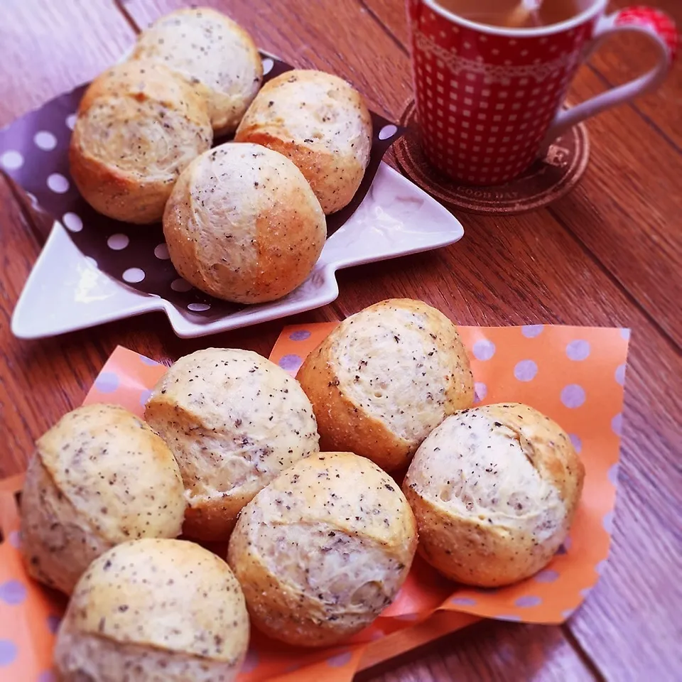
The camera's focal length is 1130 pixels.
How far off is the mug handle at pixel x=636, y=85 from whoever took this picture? 51.9 cm
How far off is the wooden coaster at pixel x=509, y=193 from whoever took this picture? 56.8 cm
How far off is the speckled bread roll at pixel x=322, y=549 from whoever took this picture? 41.3 cm
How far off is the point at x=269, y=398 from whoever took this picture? 44.8 cm
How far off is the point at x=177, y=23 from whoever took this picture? 56.4 cm
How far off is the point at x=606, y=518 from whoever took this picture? 44.9 cm
